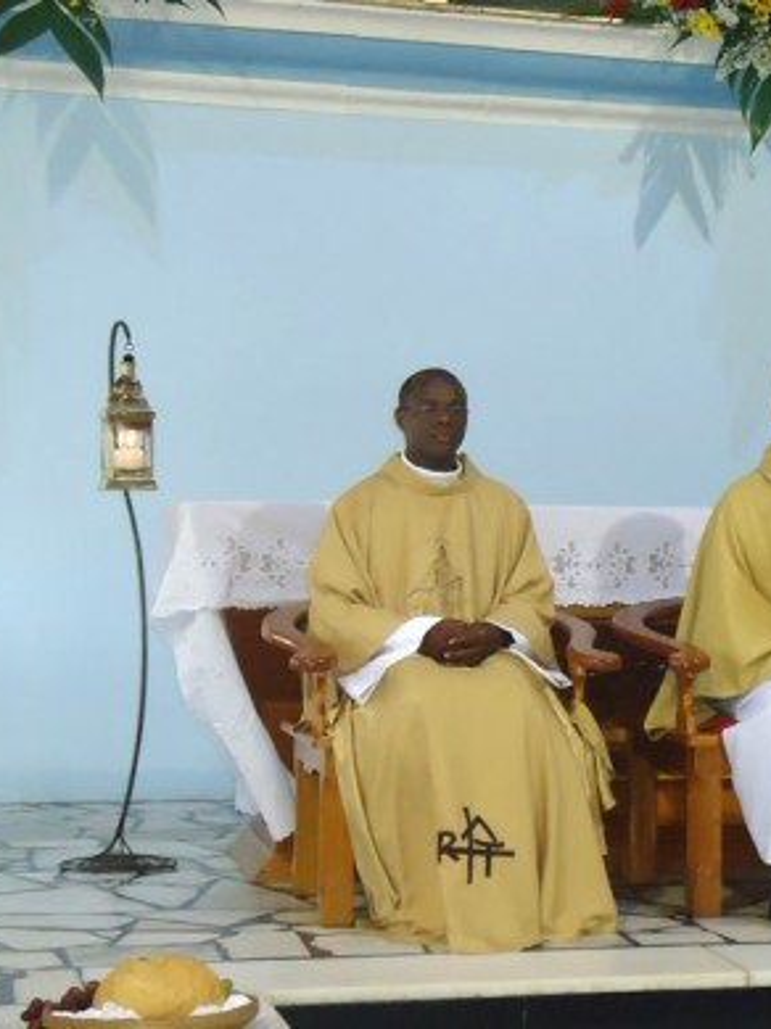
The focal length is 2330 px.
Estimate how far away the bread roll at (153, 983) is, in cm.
486.3
